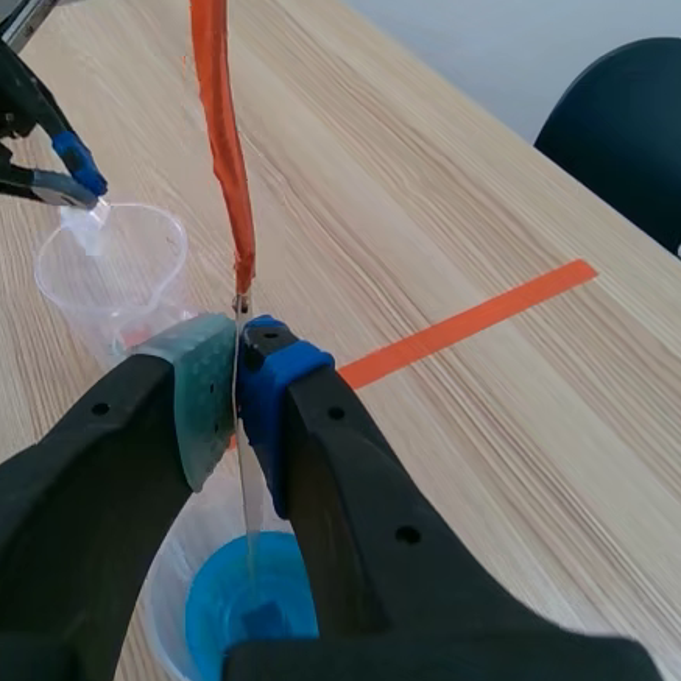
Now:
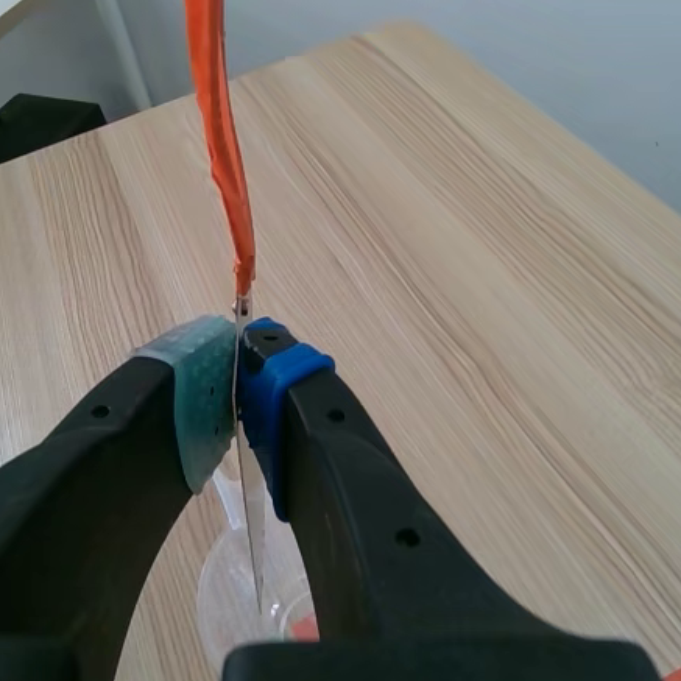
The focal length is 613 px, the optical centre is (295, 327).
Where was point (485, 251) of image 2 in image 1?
[308, 110]
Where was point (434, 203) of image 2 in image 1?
[273, 79]
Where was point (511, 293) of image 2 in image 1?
[323, 136]
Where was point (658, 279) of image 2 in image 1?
[433, 127]
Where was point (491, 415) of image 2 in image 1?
[294, 209]
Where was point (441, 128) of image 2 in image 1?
[288, 29]
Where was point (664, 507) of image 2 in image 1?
[408, 258]
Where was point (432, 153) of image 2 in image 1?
[278, 46]
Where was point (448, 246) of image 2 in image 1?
[279, 107]
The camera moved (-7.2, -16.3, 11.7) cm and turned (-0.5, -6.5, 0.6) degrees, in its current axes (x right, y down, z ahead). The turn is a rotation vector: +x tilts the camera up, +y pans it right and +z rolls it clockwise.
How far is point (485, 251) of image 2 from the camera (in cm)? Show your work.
Same point in image 1: (308, 110)
Lens distortion: small
With the camera's turn undone = (308, 110) rotated by (0.5, 6.5, -0.6) degrees = (376, 102)
Shift in y = 102 - 251 = -149 px
Pixels from centre = 102 - 327 = -225 px
Depth = (focal length * move down - pixels from centre * move ahead) / shift = (613 * (-16.3) - (-225) * 11.7) / (-149) = (-9991.9 - (-2632.5)) / (-149) = -7359.4 / (-149) = 49.4 cm
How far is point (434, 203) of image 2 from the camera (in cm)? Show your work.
Same point in image 1: (273, 79)
Lens distortion: small
With the camera's turn undone = (273, 79) rotated by (0.5, 6.5, -0.6) degrees = (340, 72)
Shift in y = 72 - 203 = -131 px
Pixels from centre = 72 - 327 = -255 px
Depth = (focal length * move down - pixels from centre * move ahead) / shift = (613 * (-16.3) - (-255) * 11.7) / (-131) = (-9991.9 - (-2983.5)) / (-131) = -7008.4 / (-131) = 53.5 cm
